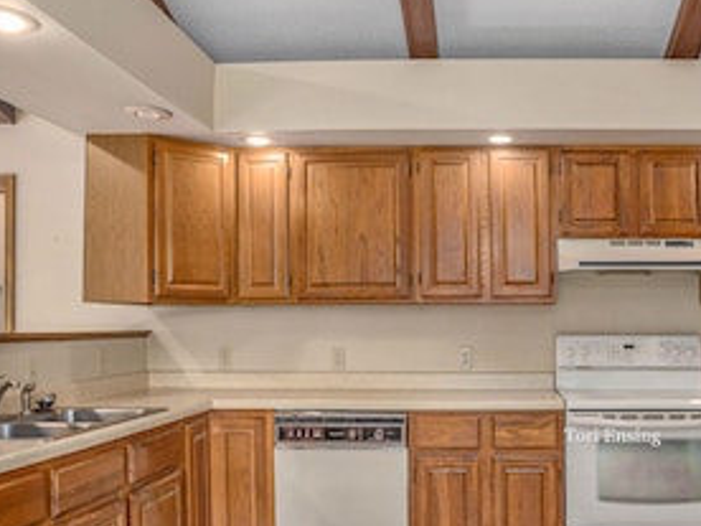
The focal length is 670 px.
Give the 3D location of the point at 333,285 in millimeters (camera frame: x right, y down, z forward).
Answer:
(-58, 133, 3611)

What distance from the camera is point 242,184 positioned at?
3.74 m

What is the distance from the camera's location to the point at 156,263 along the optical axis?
3.58 metres

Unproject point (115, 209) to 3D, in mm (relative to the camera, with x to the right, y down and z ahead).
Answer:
(-1124, -244, 3666)

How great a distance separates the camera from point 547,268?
338 centimetres

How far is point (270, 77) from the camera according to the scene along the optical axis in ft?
11.5

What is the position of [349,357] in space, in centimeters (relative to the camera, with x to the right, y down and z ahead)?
(2, 56, 391)

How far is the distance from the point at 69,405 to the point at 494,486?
80.9 inches

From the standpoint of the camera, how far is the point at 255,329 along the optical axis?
4.05 metres

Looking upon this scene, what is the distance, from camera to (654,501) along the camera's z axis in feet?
9.33

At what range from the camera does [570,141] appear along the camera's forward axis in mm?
3367

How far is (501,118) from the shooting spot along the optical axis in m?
3.26

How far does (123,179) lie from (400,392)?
1775mm

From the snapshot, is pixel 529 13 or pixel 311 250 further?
pixel 311 250

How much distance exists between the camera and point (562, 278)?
3.65m

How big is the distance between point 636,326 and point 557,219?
0.82 m

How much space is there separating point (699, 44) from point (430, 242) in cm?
162

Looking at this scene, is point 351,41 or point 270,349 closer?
point 351,41

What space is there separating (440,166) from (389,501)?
173 centimetres

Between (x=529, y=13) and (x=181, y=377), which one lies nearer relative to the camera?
(x=529, y=13)

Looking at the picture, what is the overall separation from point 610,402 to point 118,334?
2.59 metres
